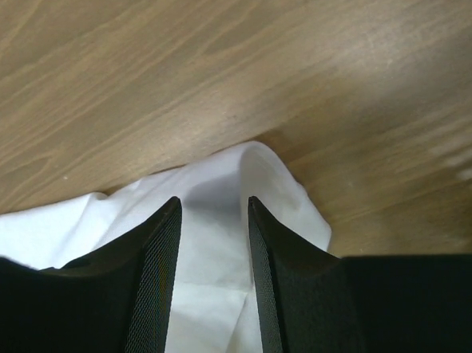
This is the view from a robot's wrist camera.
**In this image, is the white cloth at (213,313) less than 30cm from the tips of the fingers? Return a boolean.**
True

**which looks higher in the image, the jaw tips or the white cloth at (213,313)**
The jaw tips

